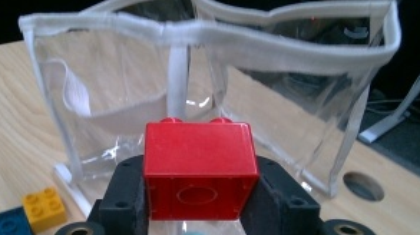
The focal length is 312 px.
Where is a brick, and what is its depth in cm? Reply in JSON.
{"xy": [199, 171], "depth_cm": 9.0}
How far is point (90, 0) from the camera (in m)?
1.413
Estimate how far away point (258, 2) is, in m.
1.504
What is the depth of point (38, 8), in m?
1.298
